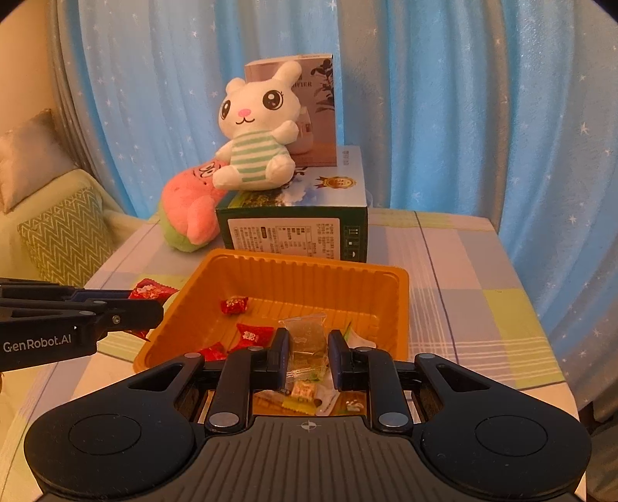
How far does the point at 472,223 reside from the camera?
520mm

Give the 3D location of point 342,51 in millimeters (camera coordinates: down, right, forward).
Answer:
(-408, 65, 435)

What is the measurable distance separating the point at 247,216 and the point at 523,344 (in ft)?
1.349

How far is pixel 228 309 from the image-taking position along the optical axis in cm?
37.2

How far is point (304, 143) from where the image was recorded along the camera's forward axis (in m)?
0.425

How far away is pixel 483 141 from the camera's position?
1.514 ft

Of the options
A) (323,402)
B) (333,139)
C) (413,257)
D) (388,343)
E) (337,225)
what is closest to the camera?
(323,402)

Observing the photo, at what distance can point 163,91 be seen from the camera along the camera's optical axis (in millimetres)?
705

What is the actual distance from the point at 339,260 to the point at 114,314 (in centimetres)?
30.5

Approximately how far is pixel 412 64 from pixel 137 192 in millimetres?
1180

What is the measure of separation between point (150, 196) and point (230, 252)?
953mm

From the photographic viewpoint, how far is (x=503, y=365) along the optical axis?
28.4 cm

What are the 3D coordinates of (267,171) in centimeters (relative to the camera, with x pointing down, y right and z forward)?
(-12.0, -5.1, 34.9)

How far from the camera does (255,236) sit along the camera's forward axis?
0.385m

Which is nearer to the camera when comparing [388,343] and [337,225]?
[388,343]

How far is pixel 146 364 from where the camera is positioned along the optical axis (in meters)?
0.259

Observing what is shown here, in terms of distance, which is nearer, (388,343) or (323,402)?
(323,402)

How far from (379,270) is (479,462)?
0.306 metres

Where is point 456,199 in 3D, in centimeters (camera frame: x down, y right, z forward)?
(-15.6, 34.4, 59.6)

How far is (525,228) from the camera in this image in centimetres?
56.4

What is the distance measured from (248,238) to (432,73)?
0.506m

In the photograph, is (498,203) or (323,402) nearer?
(323,402)

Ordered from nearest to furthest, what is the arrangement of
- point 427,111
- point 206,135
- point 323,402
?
point 323,402 < point 427,111 < point 206,135
